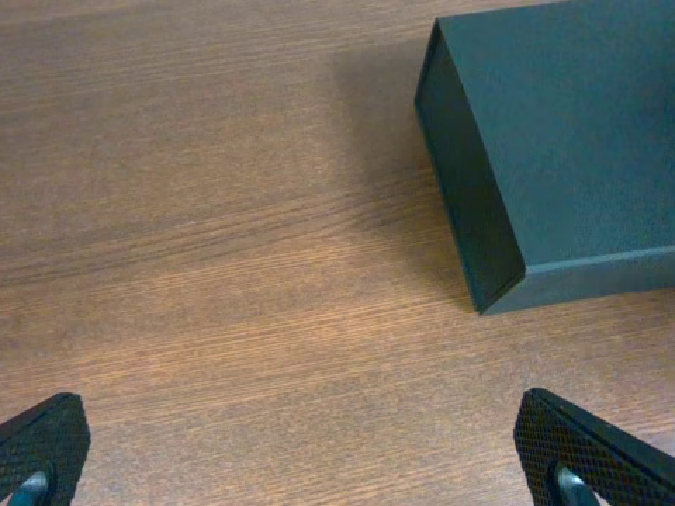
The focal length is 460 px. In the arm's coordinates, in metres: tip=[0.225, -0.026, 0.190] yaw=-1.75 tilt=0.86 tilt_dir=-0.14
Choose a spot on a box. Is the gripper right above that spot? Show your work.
Box: pixel (587, 96)
Where the gripper would land: (316, 436)
Error right in the picture: about 0.161 m
Error up in the picture: about 0.187 m
Picture right, in the arm's axes = (cos(yaw), sin(yaw)) = (cos(-1.75), sin(-1.75)) = (-0.178, -0.984)
Picture up, in the arm's axes = (-sin(yaw), cos(yaw)) = (0.984, -0.178)
Move = error right * picture right + error up * picture up = 0.161 * (-0.178, -0.984) + 0.187 * (0.984, -0.178) = (0.155, -0.192) m
Target = tip + move = (0.225, -0.026) + (0.155, -0.192) = (0.380, -0.218) m
Length of the move = sqrt(0.155^2 + (-0.192)^2) = 0.247 m
Lined up (within 0.02 m)? 0.247 >= 0.02, so no
